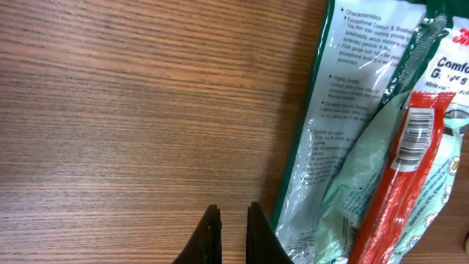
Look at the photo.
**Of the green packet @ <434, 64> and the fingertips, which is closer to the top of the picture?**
the green packet @ <434, 64>

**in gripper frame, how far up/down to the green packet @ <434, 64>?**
4.6 centimetres up

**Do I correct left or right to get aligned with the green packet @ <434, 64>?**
right

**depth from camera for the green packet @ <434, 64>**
14.5 centimetres

